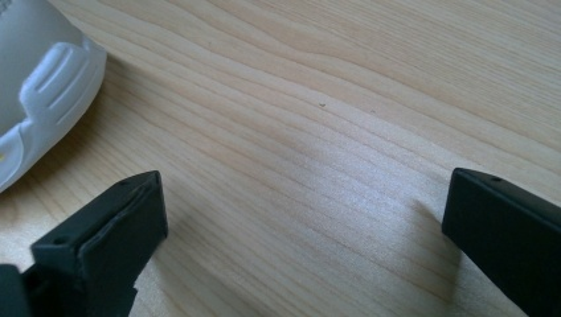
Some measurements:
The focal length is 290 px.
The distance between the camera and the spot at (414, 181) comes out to 10.5 centimetres.
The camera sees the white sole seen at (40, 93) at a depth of 8.1 centimetres.
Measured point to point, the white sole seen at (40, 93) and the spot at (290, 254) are 8.8 centimetres apart.
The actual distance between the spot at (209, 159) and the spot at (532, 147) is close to 12.5 centimetres.
